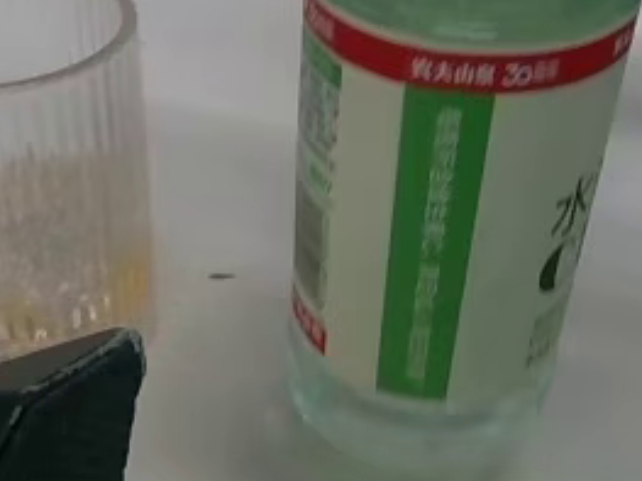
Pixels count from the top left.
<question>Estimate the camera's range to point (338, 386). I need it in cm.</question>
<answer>20.8</answer>
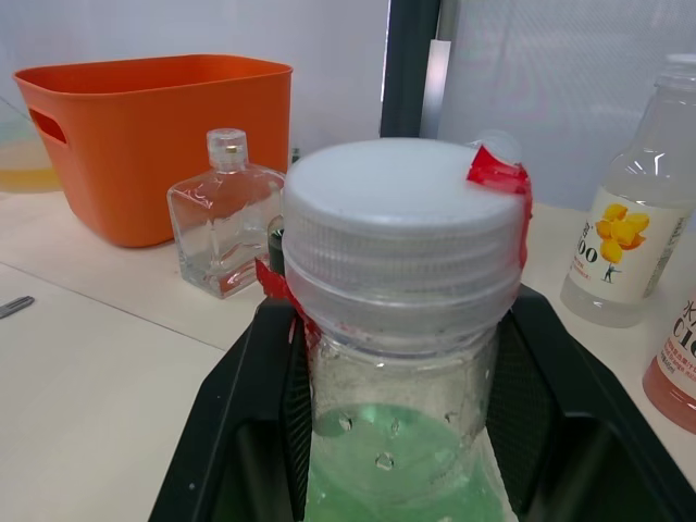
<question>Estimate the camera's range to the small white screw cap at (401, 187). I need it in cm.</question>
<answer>6.3</answer>
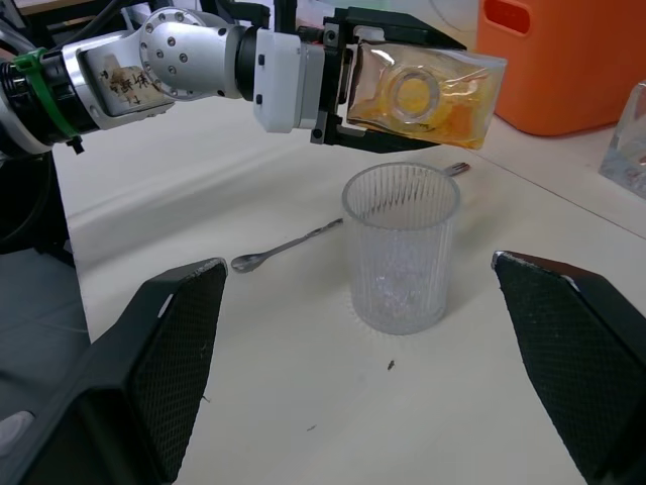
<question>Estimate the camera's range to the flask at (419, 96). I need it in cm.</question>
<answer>22.9</answer>
